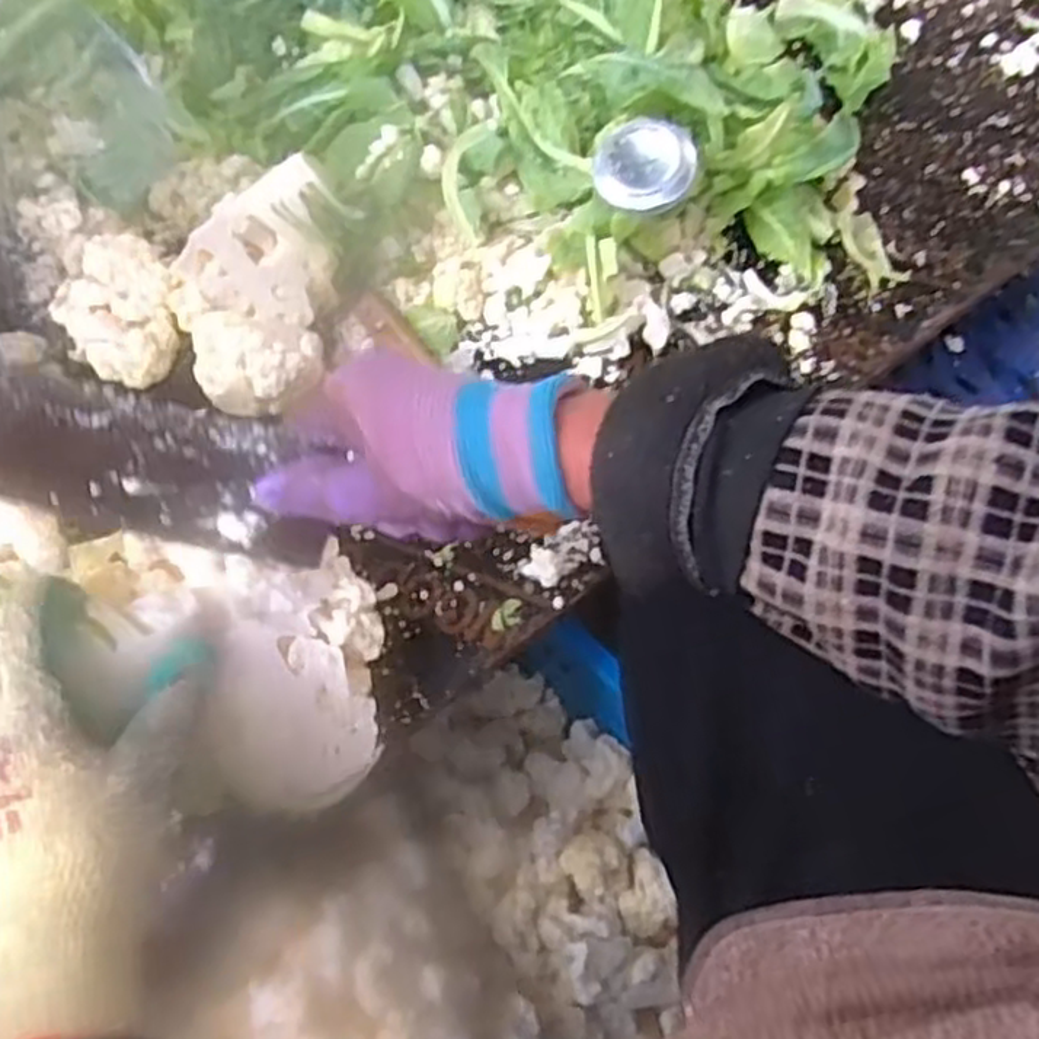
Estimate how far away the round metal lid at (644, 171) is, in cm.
60.5
